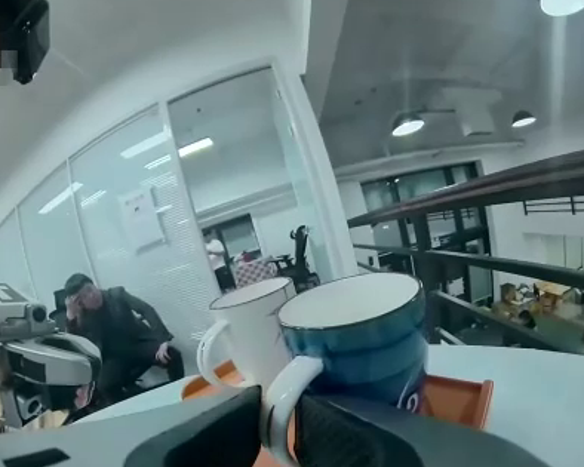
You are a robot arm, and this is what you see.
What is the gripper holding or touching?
The handle of the blue cup

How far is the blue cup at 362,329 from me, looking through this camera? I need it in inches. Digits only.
3.3

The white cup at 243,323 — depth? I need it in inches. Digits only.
5.9

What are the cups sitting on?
The cups are on an orange tray on the table.

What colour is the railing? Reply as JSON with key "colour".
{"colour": "black"}

